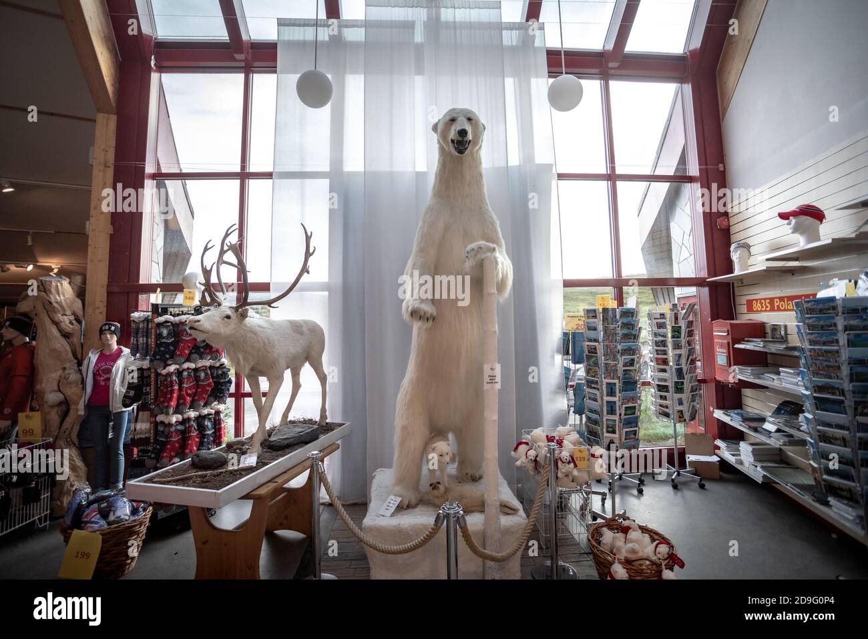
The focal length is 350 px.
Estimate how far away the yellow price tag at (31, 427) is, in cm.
269.5
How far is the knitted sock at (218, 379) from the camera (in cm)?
295.9
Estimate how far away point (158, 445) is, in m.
2.69
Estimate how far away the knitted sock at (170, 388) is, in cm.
270.7
